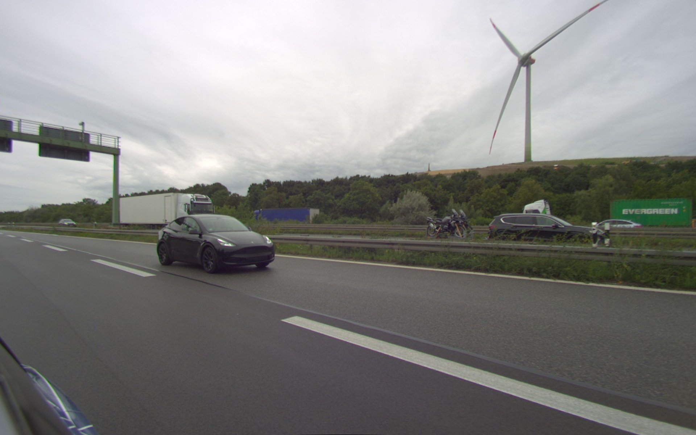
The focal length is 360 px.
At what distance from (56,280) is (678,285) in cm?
1389

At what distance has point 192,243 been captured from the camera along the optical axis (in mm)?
11292

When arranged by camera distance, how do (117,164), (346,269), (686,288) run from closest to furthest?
(686,288) < (346,269) < (117,164)

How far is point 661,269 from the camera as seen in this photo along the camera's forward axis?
7.55 metres

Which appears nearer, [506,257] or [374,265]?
[506,257]

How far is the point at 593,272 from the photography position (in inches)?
323

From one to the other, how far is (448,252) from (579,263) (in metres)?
3.26

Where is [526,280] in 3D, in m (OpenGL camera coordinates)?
(4.34, -1.47, -8.53)

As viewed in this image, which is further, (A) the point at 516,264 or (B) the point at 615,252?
(A) the point at 516,264

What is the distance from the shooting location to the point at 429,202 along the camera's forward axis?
3072 centimetres

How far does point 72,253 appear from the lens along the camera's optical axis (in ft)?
53.6

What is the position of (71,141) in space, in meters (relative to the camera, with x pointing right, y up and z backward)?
(-21.17, 5.63, -28.20)

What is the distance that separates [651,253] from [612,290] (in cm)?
139

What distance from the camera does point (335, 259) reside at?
516 inches

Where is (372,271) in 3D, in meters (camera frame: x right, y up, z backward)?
(0.82, -1.49, -10.01)

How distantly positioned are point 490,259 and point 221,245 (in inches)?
316

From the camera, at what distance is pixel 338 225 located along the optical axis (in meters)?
33.2

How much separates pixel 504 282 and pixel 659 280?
296 cm

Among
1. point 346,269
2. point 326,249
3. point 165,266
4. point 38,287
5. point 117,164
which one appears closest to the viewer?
point 38,287

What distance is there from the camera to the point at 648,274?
7.68 metres

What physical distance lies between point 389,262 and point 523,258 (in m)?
3.96

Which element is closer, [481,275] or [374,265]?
[481,275]

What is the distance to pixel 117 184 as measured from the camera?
101 ft
